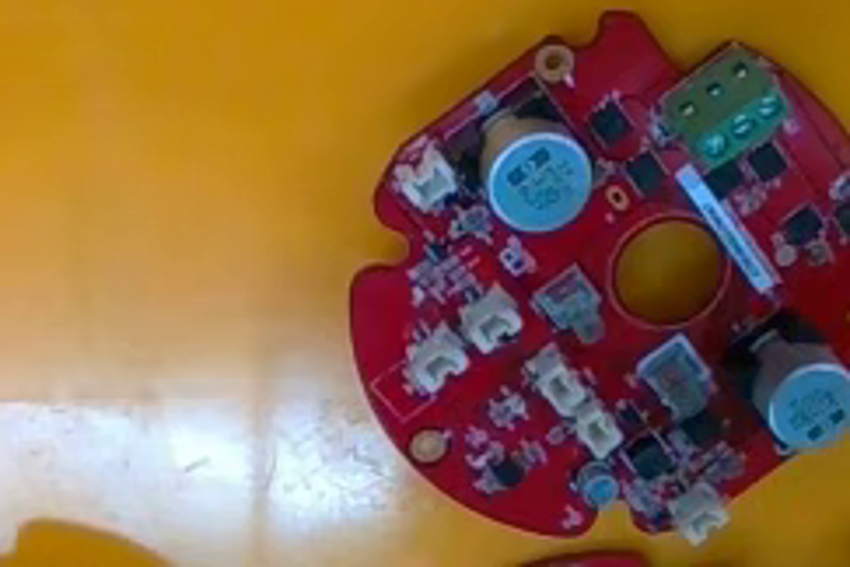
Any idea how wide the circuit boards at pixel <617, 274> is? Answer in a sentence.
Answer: The real width of the circuit boards at pixel <617, 274> is roughly 9.0 cm.
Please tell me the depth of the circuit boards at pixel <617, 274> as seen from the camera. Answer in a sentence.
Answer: In this image, the depth of the circuit boards at pixel <617, 274> is roughly 23.0 cm.
